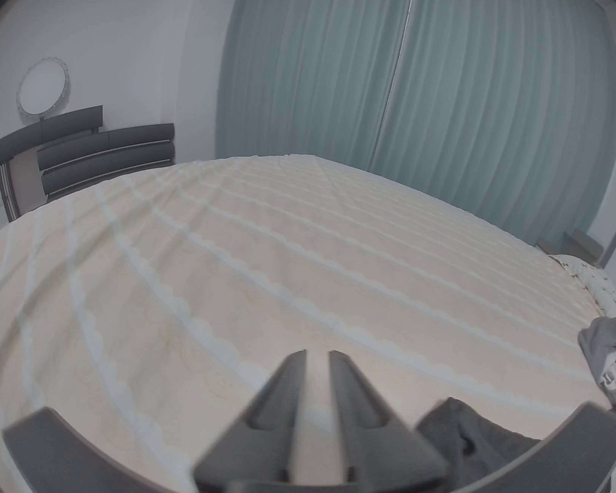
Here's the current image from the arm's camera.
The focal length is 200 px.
Input: How far off is the point at column 183, row 159 from whoever took this picture? In m, please.
Output: 1.64 m
Input: distance from camera to the point at column 365, row 108? In m, please.
Output: 1.10 m
Input: Check which of the point at column 227, row 127 and the point at column 170, row 383 is farther from the camera.
Output: The point at column 227, row 127
Input: depth from camera for the point at column 234, row 140
In m, please.
Output: 1.74 m
Input: How far into the scene is the point at column 166, row 159, counting from the camera? In m, please.
Output: 1.51 m
Input: How far is the point at column 194, row 115 from where the picture was taken? In m, please.
Output: 1.52 m
Input: I'm wondering how far the point at column 234, row 140 is from the point at column 183, row 159. In m, please.
Output: 0.54 m
